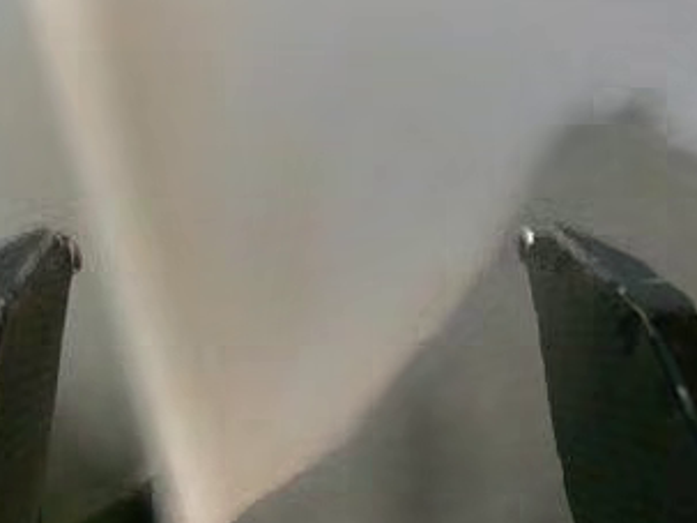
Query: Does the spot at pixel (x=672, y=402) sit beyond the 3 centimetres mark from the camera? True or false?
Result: true
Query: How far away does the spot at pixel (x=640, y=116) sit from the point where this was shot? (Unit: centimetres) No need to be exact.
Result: approx. 30 centimetres
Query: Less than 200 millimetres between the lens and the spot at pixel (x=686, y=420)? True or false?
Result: true
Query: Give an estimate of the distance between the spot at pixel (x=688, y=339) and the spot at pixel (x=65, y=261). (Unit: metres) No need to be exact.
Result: approx. 0.06 metres
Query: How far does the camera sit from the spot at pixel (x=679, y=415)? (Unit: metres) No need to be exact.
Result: approx. 0.08 metres
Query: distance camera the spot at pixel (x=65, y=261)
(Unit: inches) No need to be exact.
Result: approx. 4 inches
